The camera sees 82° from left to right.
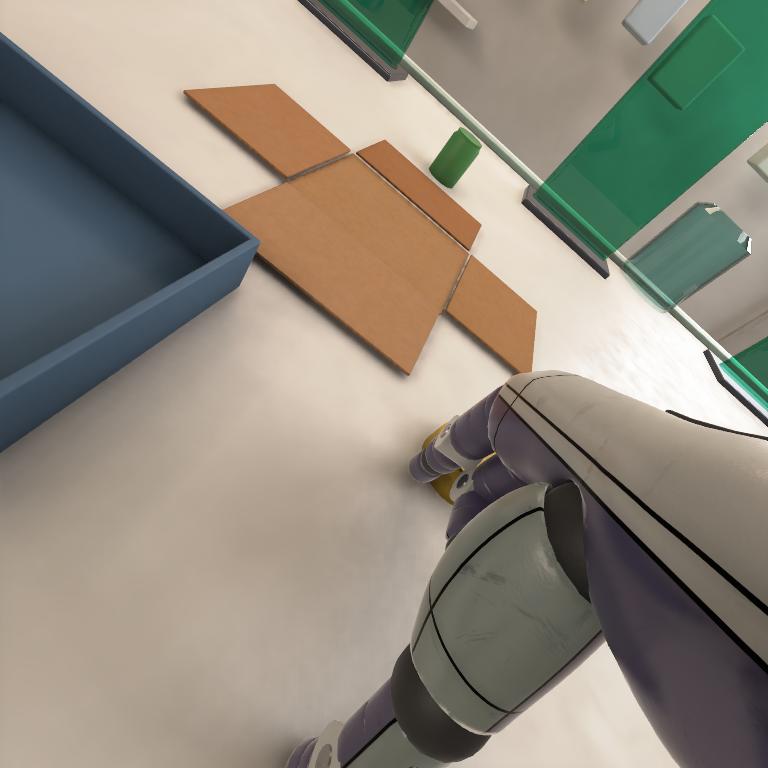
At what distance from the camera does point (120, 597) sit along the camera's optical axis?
0.122 m

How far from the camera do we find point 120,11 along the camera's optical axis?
1.021 ft

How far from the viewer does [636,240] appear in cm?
230.4

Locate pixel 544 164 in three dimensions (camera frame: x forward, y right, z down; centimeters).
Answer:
(223.9, 81.6, -111.6)

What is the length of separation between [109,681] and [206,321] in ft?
0.436

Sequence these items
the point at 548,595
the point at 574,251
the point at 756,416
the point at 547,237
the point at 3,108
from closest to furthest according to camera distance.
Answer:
1. the point at 548,595
2. the point at 3,108
3. the point at 547,237
4. the point at 574,251
5. the point at 756,416

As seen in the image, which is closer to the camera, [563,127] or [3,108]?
[3,108]

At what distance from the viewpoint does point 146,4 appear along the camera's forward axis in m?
0.340

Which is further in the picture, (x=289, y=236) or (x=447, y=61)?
(x=447, y=61)

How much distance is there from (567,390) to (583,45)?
2512 millimetres

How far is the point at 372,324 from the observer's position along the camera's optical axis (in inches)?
10.05

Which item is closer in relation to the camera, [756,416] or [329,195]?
[329,195]

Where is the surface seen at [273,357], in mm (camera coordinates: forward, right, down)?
(205, -51, -12)

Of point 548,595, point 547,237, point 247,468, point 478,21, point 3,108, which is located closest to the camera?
point 548,595

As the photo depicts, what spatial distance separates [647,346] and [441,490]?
0.521 m

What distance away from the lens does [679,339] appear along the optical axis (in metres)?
0.747

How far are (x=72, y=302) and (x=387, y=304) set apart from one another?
16.6 cm

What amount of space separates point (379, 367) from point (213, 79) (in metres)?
0.268

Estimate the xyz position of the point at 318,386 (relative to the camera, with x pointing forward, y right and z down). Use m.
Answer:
(0.210, -0.031, 0.001)

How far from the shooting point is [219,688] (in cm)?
12.3

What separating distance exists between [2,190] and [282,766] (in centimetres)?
22.1

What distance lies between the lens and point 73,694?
0.106 m

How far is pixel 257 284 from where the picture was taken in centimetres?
22.8
